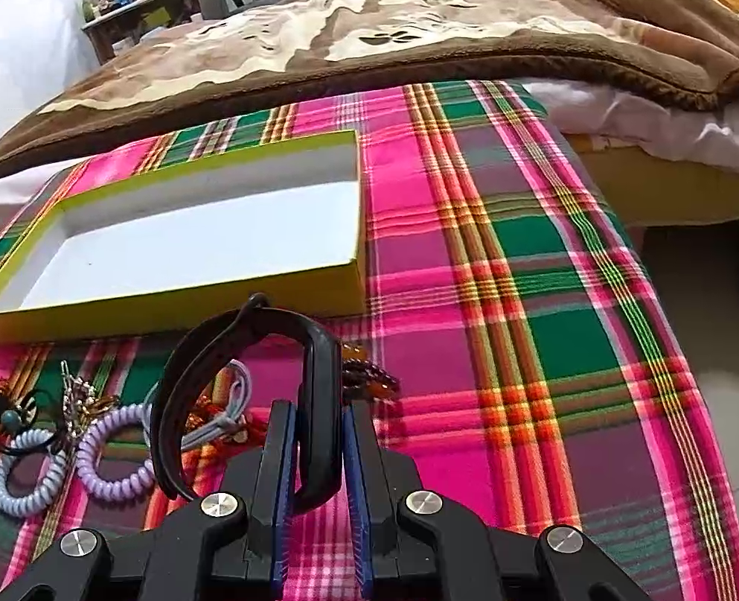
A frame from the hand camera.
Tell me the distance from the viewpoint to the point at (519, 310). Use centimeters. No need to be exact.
22

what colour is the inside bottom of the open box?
the inside bottom of the box is white.

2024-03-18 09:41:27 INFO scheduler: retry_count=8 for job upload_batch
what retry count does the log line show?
the retry count is 8.

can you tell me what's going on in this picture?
a black gripper is holding a black wristband over a colourful plaid cloth, with an open box, some coiled hair ties and other small accessories nearby and a blanket-covered bed behind.

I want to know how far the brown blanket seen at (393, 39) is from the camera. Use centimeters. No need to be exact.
86

